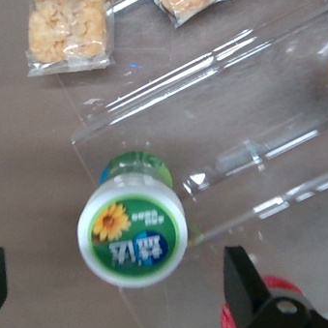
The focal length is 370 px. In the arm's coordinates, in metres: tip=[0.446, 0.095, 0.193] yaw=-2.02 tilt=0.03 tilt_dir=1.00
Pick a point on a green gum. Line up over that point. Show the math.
Green gum: pixel (133, 231)
Going straight down, the gripper lands at: (123, 224)
Error right in the image ~ 0.004 m
Error up in the image ~ -0.005 m
Image right, in the arm's axes = (cos(yaw), sin(yaw)) = (cos(-2.02), sin(-2.02)) = (-0.434, -0.901)
Image up, in the arm's axes = (-sin(yaw), cos(yaw)) = (0.901, -0.434)
Move = error right * image right + error up * image up = 0.004 * (-0.434, -0.901) + (-0.005) * (0.901, -0.434) = (-0.006, -0.001) m
Goal = tip + move = (0.446, 0.095) + (-0.006, -0.001) = (0.440, 0.094) m
Length of the move = sqrt((-0.006)**2 + (-0.001)**2) = 0.006 m
Already lined up (within 0.02 m)? 0.006 < 0.02, so yes
